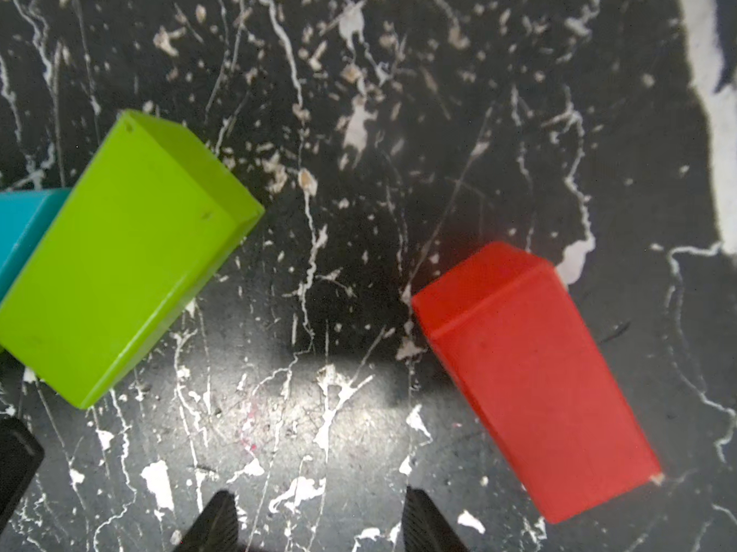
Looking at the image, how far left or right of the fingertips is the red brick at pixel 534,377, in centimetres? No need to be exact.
5 cm right
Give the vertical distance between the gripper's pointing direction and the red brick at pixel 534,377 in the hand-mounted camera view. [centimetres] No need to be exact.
4 cm up
